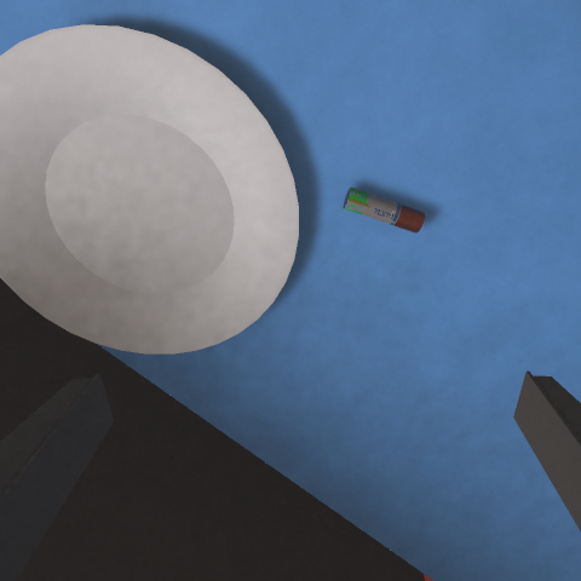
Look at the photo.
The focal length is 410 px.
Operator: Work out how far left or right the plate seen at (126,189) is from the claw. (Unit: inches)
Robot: 6.0 inches left
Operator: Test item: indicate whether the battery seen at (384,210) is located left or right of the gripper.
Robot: Right
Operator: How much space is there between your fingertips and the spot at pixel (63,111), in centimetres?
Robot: Around 32.4 centimetres
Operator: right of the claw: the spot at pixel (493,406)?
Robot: Yes
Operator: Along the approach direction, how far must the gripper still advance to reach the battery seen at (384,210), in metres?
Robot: Around 0.256 metres
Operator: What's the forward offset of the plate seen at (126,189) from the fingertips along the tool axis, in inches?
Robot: Around 10.6 inches
